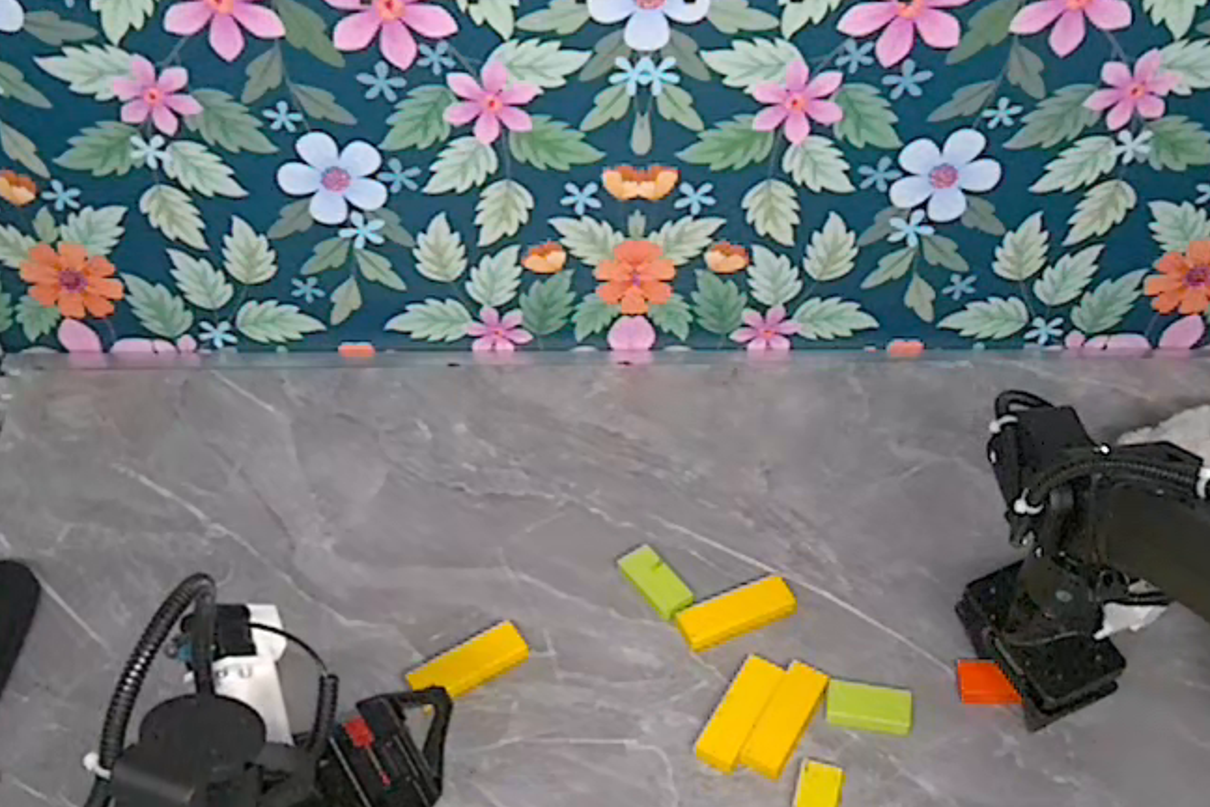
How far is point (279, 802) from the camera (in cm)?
69.7
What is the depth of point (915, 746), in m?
0.99
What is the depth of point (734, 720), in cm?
98.7
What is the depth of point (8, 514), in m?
1.12
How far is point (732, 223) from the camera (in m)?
1.16
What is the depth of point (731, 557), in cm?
109.0
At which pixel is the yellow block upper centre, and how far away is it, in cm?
(760, 604), 105.6 cm
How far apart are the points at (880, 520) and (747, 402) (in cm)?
15.8
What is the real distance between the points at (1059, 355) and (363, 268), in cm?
64.0
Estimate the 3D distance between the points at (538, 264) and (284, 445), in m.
0.27
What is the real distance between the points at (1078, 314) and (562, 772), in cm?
64.5
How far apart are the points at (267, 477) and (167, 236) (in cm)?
22.2
